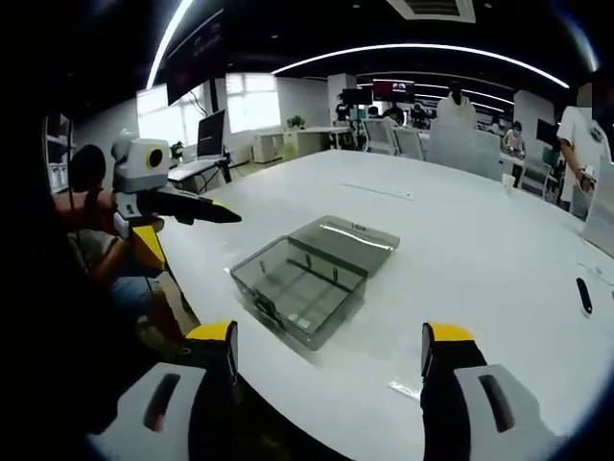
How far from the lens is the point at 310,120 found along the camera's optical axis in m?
5.605

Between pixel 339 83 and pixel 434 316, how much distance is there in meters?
6.738

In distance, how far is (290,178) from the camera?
2.651 ft

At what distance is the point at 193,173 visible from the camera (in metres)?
0.727

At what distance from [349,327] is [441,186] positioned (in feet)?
2.168

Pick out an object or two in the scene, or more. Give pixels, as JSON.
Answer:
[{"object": "black pen", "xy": [582, 294]}]

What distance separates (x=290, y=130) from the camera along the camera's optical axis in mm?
4147

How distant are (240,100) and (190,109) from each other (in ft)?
4.444

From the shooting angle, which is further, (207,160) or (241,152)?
(241,152)

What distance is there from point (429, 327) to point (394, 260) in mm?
257

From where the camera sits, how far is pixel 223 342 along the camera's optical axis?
0.264 ft

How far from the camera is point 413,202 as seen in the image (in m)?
0.542

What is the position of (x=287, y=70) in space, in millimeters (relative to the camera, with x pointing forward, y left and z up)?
(4278, 997, 4645)

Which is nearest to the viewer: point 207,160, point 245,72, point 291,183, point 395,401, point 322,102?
point 395,401

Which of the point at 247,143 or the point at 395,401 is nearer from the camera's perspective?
the point at 395,401

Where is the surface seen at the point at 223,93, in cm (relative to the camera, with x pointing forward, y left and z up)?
(361.5, 242.9, 345.0)

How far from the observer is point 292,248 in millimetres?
343

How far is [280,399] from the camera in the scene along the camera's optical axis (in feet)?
0.521
